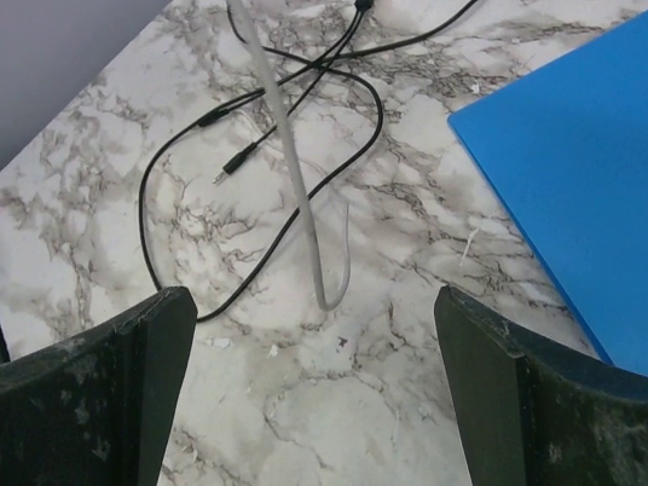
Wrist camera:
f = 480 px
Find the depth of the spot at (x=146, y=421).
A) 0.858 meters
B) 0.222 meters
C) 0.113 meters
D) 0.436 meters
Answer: C
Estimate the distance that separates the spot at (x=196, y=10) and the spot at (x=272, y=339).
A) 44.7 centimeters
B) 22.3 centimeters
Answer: A
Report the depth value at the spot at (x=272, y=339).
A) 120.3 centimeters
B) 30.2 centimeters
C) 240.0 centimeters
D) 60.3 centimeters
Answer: B
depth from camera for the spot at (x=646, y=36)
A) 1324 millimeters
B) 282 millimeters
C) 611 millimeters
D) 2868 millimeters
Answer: B
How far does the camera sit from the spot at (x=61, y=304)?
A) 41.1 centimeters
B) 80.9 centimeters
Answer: A
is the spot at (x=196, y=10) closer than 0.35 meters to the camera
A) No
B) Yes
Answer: A
